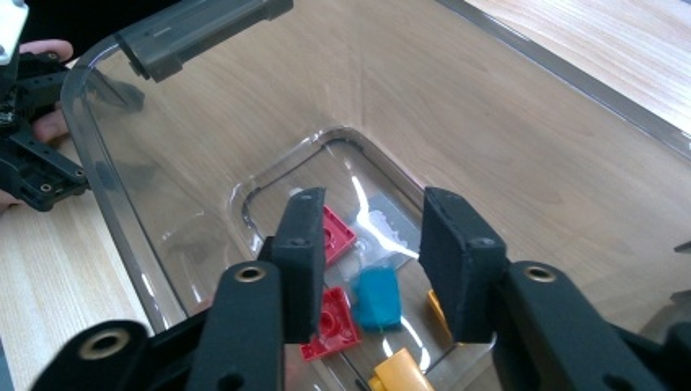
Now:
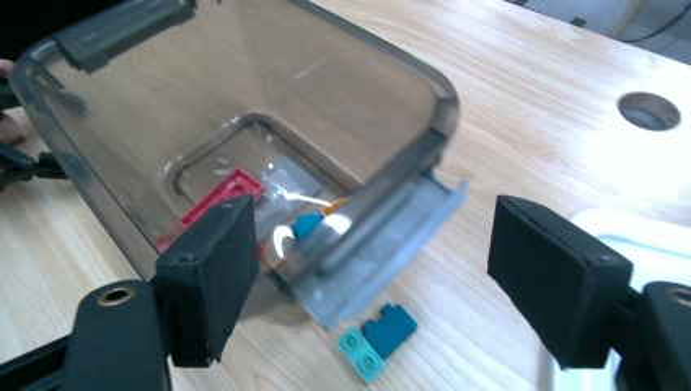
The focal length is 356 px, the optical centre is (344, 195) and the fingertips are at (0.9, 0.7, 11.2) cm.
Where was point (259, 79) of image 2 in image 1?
[354, 85]
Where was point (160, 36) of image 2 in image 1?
[246, 30]
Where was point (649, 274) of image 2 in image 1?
out of view
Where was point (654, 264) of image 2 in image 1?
out of view
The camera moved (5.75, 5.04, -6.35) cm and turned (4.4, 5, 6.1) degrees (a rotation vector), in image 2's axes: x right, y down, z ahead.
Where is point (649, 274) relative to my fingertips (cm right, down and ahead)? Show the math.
Match in image 1: out of view, so can't triangulate
Depth by eye ≈ 23.8 cm
Right of the camera ≈ 20.6 cm
Down from the camera ≈ 5.4 cm
Offset = (right, down, depth) - fingertips = (20.6, 5.4, 23.8) - (0.9, 0.7, 11.2) = (19.7, 4.7, 12.6) cm
Would the fingertips close on that exact spot? no
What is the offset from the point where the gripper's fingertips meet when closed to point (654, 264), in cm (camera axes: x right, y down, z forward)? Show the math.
Match in image 1: out of view, so can't triangulate
Depth by eye ≈ 24.1 cm
Right of the camera ≈ 21.2 cm
Down from the camera ≈ 4.8 cm
Offset = (right, down, depth) - fingertips = (21.2, 4.8, 24.1) - (0.9, 0.7, 11.2) = (20.3, 4.1, 12.9) cm
Would the fingertips close on that exact spot? no
